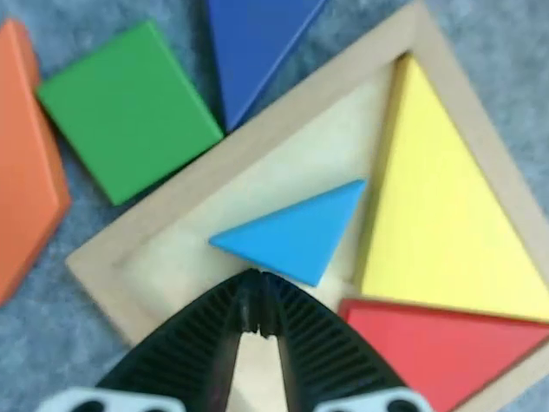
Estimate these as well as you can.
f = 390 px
[request] distance the red triangle at (431, 340) and the yellow triangle at (448, 232)
Answer in inches. Digits only.
[reply] 1.3
[request] Camera-to-red triangle at (431, 340) range? Answer in inches. Digits only.
[reply] 4.6
[request] I'm wondering how far point (219, 176) is from the pale blue triangle at (297, 236). Answer in inches. Digits only.
[reply] 1.1
[request] How far from point (196, 398) is point (271, 228)? Answer in inches. Digits only.
[reply] 1.9
[request] What's the depth to the pale blue triangle at (297, 236)? Answer in inches. Digits only.
[reply] 4.4
[request] Relative to point (127, 37), how far back does point (385, 344) sit? Answer in inches. Digits only.
[reply] 0.8
[request] Is the yellow triangle at (448, 232) less than 7.5in from the camera? True or false?
[reply] true
